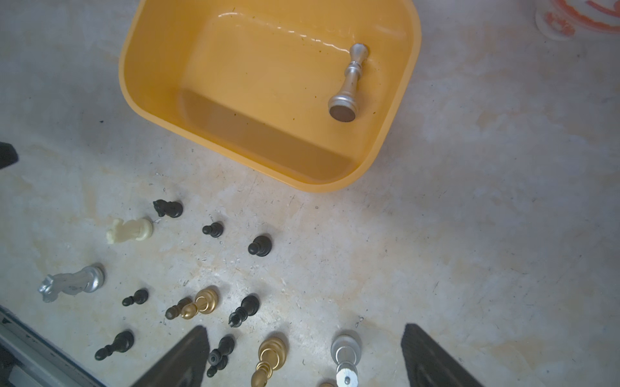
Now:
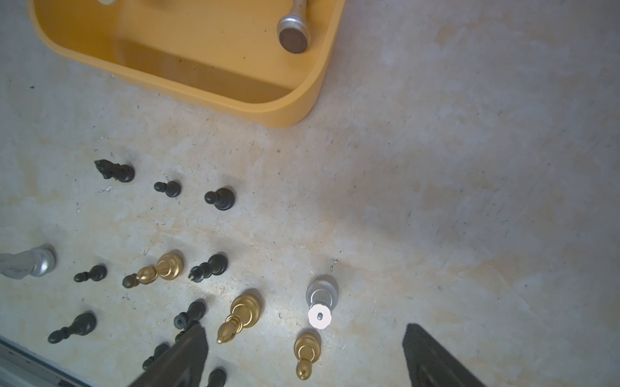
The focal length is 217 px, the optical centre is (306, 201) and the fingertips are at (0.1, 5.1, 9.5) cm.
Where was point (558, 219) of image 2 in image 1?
[586, 311]
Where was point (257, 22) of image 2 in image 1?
[308, 88]
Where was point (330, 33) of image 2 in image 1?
[386, 124]
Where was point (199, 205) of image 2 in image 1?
[238, 247]
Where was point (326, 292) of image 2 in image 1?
[351, 350]
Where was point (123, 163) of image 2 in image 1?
[174, 200]
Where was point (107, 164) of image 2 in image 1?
[162, 204]
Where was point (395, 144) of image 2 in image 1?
[428, 216]
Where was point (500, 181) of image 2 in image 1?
[529, 265]
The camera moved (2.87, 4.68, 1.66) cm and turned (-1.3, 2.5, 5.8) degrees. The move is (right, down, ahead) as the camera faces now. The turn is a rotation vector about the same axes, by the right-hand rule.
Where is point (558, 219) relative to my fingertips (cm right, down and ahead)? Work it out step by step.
Same point in image 1: (586, 311)
Lens distortion: small, but non-square pixels can throw off triangulation
Depth ≈ 19.0 cm
Right of the camera ≈ 22.1 cm
Down from the camera ≈ 1.4 cm
From the fingertips = (right, down, depth) - fingertips = (22.1, 1.4, 19.0) - (0.1, 5.1, 9.5) = (22.0, -3.7, 9.5) cm
Between the fingers? no
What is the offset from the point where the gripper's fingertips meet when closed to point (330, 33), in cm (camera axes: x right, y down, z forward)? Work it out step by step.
Same point in image 1: (386, 124)
Lens distortion: small
With the camera's turn undone = (386, 124) rotated by (1.3, -2.5, -5.8) degrees = (368, 112)
Shift in y = 112 - 33 = 79 px
Pixels from centre = 112 - 201 = -89 px
Depth = (focal length · move down - pixels from centre · move ahead) / shift = (217 · 4.68 - (-89) · 1.66) / 79 = (1015.56 - (-147.74)) / 79 = 1163.3 / 79 = 14.7 cm
Right of the camera ≈ 1.6 cm
Down from the camera ≈ -10.7 cm
From the fingertips = (right, down, depth) - fingertips = (1.6, -10.7, 14.7) - (0.1, 5.1, 9.5) = (1.5, -15.8, 5.2) cm
Between the fingers? no
